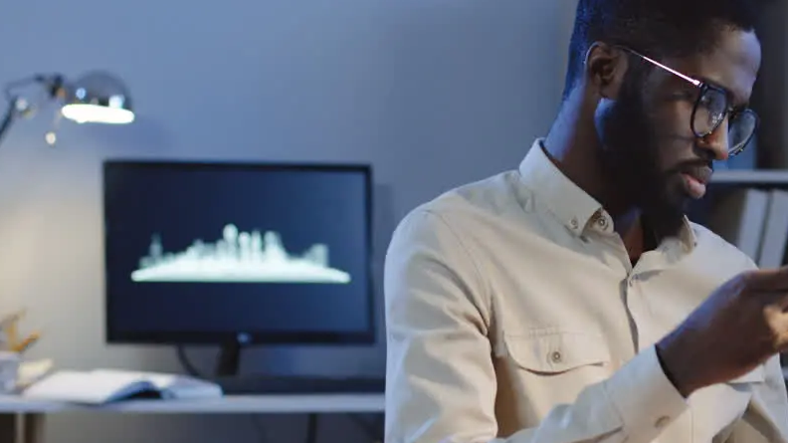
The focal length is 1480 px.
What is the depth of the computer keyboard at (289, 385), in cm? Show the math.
Opposite edges: (218, 384), (384, 384)
Real span ≈ 31.7 cm
Apparent span = 384 − 218 = 166 px
Distance from the camera = focal length × real span ÷ apparent span = 1480 × 31.7 ÷ 166 = 282.6 cm
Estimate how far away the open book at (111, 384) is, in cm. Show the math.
Opposite edges: (26, 388), (221, 388)
Real span ≈ 34.9 cm
Apparent span = 221 − 26 = 195 px
Distance from the camera = focal length × real span ÷ apparent span = 1480 × 34.9 ÷ 195 = 264.9 cm
